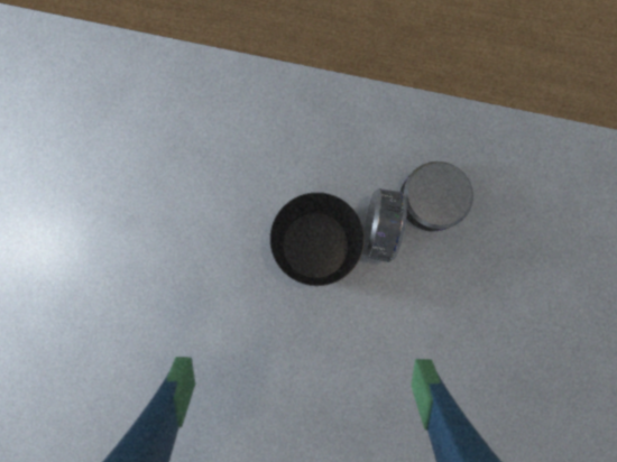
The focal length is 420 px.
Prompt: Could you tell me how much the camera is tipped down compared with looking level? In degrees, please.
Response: 82 degrees.

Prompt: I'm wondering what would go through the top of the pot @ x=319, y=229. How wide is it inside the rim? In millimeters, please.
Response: 104 mm.

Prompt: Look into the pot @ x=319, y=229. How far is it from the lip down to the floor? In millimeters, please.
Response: 72 mm.

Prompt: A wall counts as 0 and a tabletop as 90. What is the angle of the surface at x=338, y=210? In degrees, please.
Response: 9 degrees.

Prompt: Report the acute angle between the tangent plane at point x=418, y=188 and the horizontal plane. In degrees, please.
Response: 0 degrees.

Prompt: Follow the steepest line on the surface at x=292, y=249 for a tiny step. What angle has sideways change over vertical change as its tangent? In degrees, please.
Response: 90 degrees.

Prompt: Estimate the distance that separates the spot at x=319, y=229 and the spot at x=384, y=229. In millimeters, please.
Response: 105 mm.

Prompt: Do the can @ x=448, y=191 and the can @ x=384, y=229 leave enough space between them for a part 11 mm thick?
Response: No.

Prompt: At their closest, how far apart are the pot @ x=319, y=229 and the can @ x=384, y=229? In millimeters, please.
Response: 6 mm.

